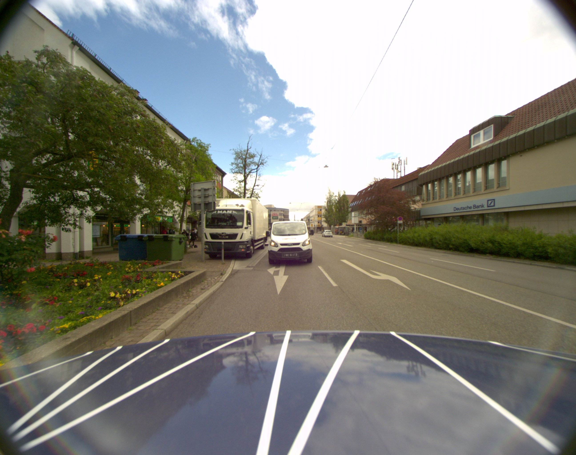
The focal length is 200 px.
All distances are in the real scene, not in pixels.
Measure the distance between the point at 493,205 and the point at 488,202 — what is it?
443mm

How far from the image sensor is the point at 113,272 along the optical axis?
642cm

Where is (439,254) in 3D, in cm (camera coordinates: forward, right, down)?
(1313, 977, 162)

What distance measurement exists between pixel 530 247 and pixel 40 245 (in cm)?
1635

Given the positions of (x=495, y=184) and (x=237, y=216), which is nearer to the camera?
(x=237, y=216)

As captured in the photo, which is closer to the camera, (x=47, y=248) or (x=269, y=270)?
(x=47, y=248)

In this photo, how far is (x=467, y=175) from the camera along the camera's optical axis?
19.1m

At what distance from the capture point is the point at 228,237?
9774mm

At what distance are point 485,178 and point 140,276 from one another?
79.4 ft

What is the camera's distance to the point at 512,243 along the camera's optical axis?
9.48m

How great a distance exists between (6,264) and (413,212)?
30411 mm

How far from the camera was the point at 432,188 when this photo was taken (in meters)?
23.1

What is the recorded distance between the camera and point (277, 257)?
27.2 feet

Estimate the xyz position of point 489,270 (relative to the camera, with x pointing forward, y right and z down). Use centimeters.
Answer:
(774, 765, 158)

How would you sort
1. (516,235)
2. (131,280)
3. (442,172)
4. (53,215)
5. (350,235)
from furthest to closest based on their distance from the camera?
(350,235) → (442,172) → (516,235) → (53,215) → (131,280)

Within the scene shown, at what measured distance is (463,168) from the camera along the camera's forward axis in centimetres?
1862

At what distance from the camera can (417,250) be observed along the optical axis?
52.7ft

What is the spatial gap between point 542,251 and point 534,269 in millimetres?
1173

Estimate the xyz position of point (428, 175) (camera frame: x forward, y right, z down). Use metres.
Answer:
(23.35, 16.12, -6.23)

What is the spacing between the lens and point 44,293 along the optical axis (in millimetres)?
4350

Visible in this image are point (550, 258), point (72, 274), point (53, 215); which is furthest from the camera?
point (550, 258)

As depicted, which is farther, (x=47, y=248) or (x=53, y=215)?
(x=53, y=215)

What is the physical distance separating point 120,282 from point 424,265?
10883mm
